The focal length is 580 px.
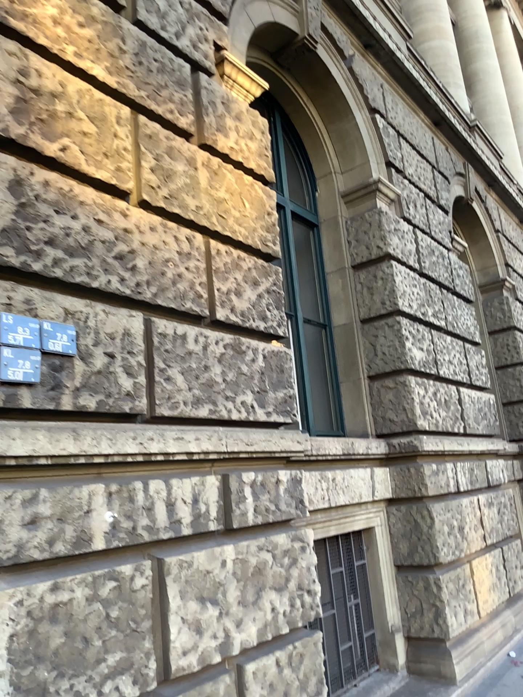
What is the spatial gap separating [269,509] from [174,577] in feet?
2.35

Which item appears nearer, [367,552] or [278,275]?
[278,275]

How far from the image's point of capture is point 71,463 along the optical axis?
215 cm

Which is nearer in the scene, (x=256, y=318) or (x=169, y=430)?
(x=169, y=430)

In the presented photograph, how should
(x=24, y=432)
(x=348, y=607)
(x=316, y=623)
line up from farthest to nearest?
(x=348, y=607) > (x=316, y=623) > (x=24, y=432)

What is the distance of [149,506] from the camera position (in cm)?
232

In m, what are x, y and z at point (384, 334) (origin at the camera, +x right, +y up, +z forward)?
(1.06, 0.05, 4.93)

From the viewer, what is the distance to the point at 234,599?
2.58 metres

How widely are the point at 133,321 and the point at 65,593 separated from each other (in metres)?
1.08

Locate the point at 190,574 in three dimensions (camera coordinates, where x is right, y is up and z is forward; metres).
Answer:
(-0.29, -0.98, 2.42)

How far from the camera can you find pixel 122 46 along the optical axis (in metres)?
2.80

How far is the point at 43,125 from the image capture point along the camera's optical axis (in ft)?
7.62

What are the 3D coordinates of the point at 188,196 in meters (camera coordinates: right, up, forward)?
(-0.37, 0.75, 2.98)

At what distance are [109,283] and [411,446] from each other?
3.16m

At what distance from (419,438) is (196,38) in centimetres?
342

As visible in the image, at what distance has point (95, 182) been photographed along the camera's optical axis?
8.16ft

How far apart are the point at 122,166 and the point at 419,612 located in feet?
12.7

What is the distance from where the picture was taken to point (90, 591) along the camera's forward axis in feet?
6.62

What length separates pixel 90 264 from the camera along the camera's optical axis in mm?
2355

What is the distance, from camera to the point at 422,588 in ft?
14.6

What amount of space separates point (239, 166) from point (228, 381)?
1.33 meters

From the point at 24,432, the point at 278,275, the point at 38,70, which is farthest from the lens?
the point at 278,275

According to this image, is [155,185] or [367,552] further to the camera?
[367,552]
